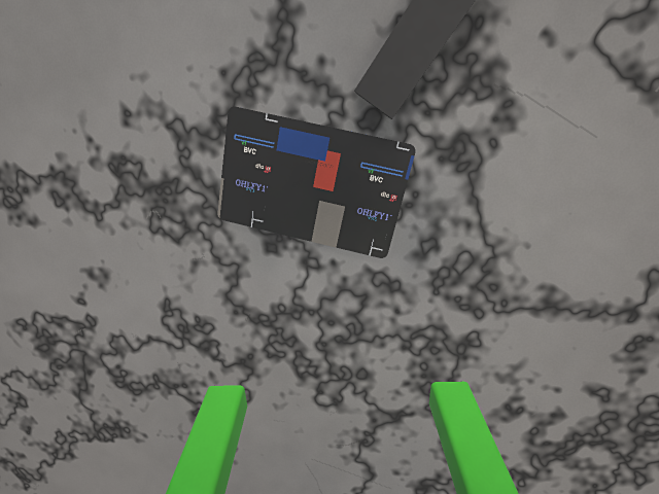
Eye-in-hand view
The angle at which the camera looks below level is 70°.
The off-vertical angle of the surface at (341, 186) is 90°.
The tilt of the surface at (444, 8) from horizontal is 0°.
